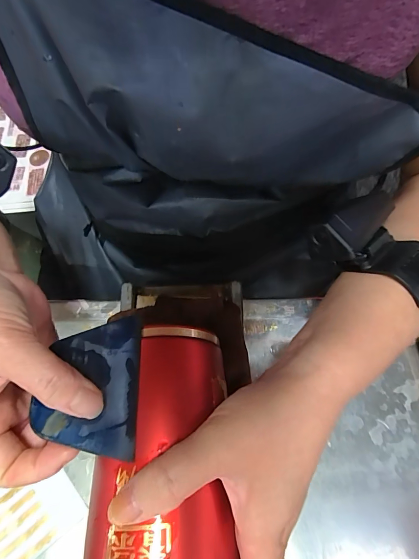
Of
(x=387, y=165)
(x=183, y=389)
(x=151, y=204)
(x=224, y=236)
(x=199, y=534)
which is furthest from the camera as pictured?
(x=224, y=236)

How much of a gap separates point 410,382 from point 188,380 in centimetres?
21.1

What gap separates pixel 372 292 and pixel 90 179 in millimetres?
254

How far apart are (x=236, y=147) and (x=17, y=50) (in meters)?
0.138

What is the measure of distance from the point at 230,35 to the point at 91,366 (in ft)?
0.642

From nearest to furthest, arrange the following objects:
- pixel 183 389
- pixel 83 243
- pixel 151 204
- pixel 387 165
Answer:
pixel 183 389 < pixel 387 165 < pixel 151 204 < pixel 83 243

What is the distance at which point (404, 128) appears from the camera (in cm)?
21.0

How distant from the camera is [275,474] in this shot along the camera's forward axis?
0.530ft

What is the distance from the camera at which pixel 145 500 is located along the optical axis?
0.482 ft

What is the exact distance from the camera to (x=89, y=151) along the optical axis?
242 mm

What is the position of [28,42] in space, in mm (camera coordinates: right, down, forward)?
(-100, -131, 183)

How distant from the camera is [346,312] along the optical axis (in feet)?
0.668

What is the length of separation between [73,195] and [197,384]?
281 millimetres

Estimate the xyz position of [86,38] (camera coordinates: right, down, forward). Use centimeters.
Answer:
(-6.2, -12.1, 16.6)

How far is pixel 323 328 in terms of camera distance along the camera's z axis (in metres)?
0.205

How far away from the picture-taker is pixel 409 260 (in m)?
0.213

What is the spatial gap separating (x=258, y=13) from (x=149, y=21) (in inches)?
2.15

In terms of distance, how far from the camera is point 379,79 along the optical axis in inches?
7.33

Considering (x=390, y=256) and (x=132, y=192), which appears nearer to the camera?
(x=390, y=256)

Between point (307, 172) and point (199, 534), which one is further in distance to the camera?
point (307, 172)

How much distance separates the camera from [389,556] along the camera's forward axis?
264 mm

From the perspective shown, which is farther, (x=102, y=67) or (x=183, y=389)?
(x=183, y=389)

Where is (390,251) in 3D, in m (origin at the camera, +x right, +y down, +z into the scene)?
(0.122, -0.019, 0.224)
